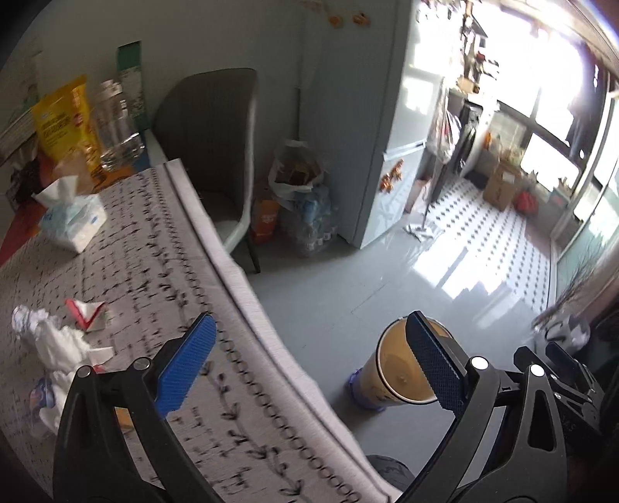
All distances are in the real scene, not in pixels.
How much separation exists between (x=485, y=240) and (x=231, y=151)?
5.924 feet

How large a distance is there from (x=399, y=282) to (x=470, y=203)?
4.408 ft

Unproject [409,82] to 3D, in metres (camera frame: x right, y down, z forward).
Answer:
(0.385, -0.630, 0.685)

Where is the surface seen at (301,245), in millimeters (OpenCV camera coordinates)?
(-39, -11, 1218)

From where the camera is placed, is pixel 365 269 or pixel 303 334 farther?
pixel 365 269

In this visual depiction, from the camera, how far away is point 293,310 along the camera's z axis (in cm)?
102.4

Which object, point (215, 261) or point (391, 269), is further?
point (391, 269)

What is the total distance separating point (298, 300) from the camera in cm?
106.2

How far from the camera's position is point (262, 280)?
1.118 metres

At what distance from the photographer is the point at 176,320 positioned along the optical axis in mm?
207

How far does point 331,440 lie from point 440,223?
1705mm

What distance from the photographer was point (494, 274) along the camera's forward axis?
48.96 inches

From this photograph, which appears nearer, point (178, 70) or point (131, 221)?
point (131, 221)

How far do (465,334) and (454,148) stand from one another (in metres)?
1.164

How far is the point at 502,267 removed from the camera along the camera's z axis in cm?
128.6

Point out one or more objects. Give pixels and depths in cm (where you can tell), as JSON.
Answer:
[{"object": "red-and-white wrapper", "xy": [87, 312]}, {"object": "tissue pack", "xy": [74, 221]}, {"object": "table", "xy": [163, 240], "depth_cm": 27.9}, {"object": "crumpled white paper", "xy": [50, 341]}]

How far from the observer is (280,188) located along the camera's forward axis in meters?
1.027

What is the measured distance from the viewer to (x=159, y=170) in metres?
0.408
